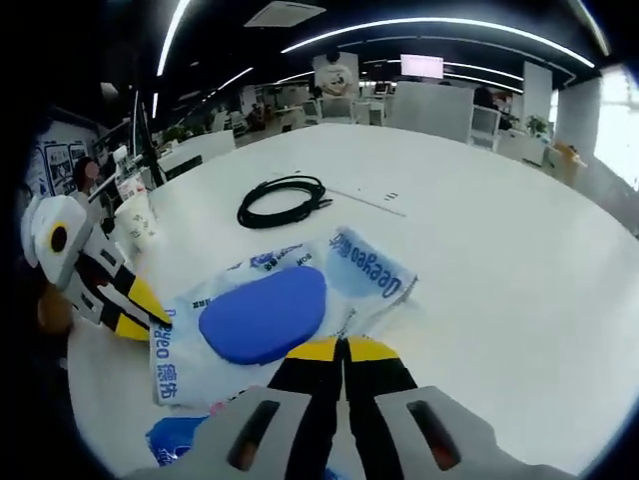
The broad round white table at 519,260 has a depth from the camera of eighteen centimetres.
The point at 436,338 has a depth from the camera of thirteen centimetres.
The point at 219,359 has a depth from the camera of eleven centimetres.
